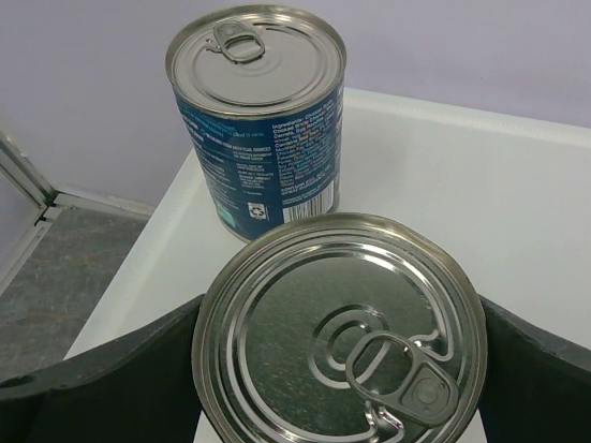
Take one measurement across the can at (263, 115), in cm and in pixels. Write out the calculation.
Actual size ≈ 8.0 cm
Endpoints: (192, 140), (343, 88)
Apparent size = √((343 − 192)² + (140 − 88)²) = 160 px
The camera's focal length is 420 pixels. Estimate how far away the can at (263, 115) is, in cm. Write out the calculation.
Distance from the camera = focal length × actual size / apparent size = 420 × 8.0 / 160 = 21.0 cm
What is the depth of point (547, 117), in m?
0.367
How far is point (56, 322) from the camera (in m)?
0.571
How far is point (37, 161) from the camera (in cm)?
63.9
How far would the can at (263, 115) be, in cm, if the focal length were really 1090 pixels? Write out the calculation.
Distance from the camera = focal length × actual size / apparent size = 1090 × 8.0 / 160 = 54.5 cm
